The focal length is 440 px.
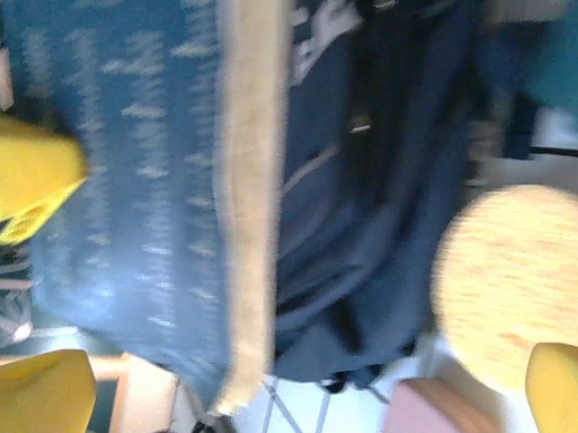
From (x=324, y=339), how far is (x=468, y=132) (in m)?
0.164

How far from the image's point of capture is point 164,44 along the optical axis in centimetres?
13.8

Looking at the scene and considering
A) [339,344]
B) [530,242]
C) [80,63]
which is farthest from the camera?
[339,344]

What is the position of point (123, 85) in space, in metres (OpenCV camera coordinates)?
(-0.057, -0.045, 0.152)

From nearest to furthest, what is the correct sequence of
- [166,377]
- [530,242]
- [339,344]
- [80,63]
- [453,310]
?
[80,63]
[530,242]
[453,310]
[339,344]
[166,377]

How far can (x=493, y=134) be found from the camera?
267 mm

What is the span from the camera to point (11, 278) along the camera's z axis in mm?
710

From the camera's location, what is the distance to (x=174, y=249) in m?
0.159

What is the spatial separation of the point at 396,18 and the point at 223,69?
0.188 metres

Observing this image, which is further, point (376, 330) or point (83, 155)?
point (376, 330)

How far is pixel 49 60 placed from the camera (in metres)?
0.170

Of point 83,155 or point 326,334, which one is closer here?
point 83,155

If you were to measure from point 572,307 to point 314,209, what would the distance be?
154mm

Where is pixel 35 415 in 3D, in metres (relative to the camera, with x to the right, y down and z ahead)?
(-0.044, 0.034, 0.077)

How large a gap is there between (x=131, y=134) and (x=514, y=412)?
9.50 inches

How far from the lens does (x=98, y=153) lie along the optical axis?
16.8cm

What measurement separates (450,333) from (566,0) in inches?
7.85

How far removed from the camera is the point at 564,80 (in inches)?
8.64

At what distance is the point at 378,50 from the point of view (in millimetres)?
279

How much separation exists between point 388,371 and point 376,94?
204mm

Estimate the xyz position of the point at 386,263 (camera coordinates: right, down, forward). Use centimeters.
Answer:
(6.0, 2.9, 27.1)

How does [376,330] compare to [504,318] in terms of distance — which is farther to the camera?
[376,330]

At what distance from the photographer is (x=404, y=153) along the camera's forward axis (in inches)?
9.82
